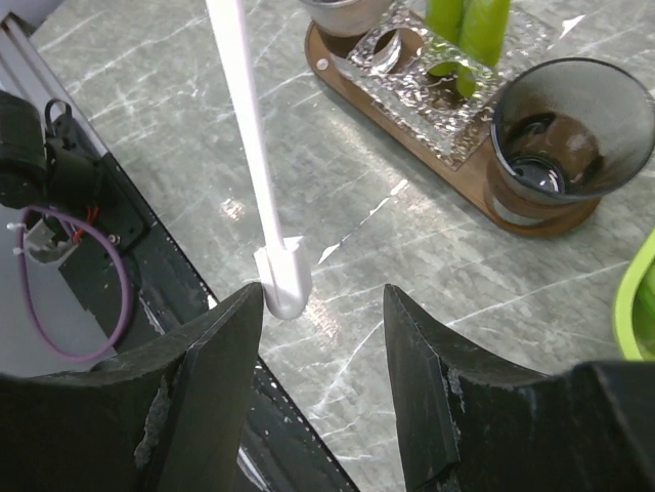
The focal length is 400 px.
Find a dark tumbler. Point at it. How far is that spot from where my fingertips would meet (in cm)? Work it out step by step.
Where the fingertips would meet: at (320, 293), depth ≈ 14.9 cm
Dark tumbler: at (574, 123), depth ≈ 25.7 cm
Forward = object depth − fingertip depth = 25.7 − 14.9 = 10.8 cm
Right of the fingertips ≈ 16.0 cm
Down from the fingertips ≈ -9.6 cm
Straight-line distance = √(forward² + right² + down²) = √(10.8² + 16.0² + (-9.6)²) = 21.6 cm
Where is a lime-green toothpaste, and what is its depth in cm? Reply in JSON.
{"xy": [485, 17], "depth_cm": 24.3}
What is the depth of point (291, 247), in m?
0.146
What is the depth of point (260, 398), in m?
0.373
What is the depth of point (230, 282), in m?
0.402
